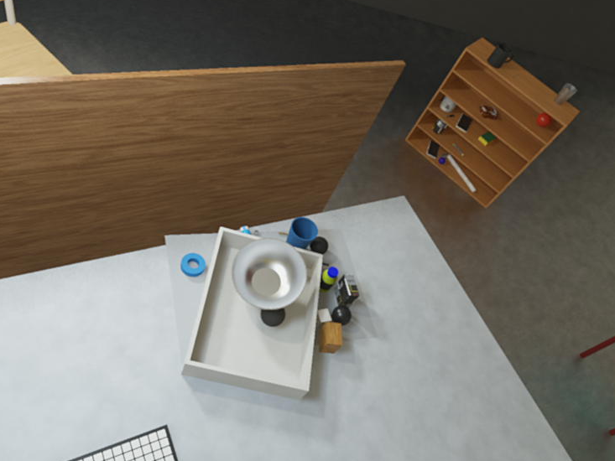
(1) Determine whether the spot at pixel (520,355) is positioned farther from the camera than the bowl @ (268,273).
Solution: Yes.
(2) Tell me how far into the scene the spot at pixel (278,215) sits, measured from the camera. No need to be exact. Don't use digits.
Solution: Seven feet.
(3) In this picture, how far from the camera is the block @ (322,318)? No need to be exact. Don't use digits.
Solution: Five feet.
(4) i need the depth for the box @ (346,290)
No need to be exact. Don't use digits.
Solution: Five feet.
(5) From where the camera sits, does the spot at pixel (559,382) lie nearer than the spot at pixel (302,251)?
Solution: No.
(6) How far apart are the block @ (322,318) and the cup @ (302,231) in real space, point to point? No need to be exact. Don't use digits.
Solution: One foot.
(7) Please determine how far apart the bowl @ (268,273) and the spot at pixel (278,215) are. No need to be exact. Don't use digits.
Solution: Three feet.
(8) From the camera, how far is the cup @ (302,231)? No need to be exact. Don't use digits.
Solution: Five feet.
